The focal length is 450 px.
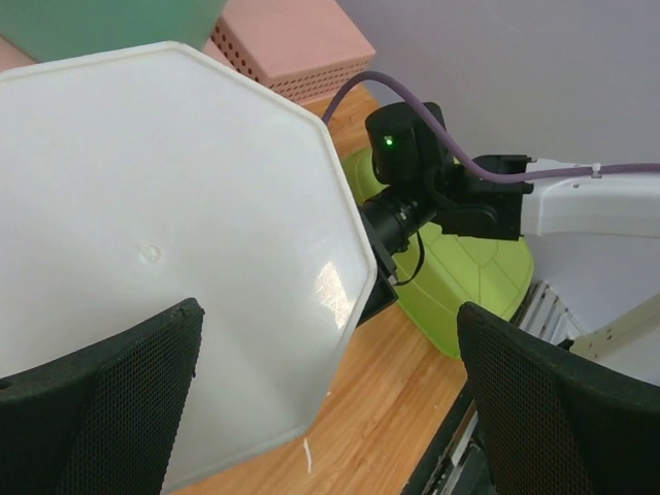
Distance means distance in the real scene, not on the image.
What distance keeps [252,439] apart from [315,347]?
4.0 cm

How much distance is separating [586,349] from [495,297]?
13.6 centimetres

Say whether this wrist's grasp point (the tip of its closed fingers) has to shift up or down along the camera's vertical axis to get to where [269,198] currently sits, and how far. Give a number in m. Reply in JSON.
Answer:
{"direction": "up", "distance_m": 0.040}

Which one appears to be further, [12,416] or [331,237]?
[331,237]

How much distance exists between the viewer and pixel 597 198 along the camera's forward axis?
378mm

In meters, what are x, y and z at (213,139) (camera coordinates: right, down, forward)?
(-0.046, -0.042, 0.176)

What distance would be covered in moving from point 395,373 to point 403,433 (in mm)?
73

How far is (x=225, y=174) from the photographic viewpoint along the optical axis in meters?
0.17

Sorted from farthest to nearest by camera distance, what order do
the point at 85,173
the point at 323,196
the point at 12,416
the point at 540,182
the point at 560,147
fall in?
the point at 560,147 → the point at 540,182 → the point at 323,196 → the point at 85,173 → the point at 12,416

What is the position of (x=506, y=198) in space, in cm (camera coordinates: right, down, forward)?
(16.0, -4.4, 40.2)

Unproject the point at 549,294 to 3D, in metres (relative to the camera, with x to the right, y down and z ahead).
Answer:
(0.427, 0.092, 0.863)

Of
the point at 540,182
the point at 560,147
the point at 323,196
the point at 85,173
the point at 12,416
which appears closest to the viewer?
the point at 12,416

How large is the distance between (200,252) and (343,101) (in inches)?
26.69

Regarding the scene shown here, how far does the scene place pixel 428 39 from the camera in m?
0.80

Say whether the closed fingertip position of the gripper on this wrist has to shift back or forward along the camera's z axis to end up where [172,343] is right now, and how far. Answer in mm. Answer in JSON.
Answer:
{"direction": "back", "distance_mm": 28}

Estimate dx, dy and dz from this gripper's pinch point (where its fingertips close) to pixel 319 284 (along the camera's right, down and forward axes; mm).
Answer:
(-3, -5, 29)

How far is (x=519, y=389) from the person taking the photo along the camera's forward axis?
99 mm

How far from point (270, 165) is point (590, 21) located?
699 mm

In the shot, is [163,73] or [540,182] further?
[540,182]

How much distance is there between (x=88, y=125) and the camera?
0.535 feet

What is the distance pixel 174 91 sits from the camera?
17.5 centimetres

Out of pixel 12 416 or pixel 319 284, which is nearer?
pixel 12 416

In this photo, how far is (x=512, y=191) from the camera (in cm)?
39.7

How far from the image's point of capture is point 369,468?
49.2 cm

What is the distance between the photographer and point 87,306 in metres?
0.15

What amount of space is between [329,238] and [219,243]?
0.04 meters

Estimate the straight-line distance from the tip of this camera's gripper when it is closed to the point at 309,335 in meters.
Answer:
0.03
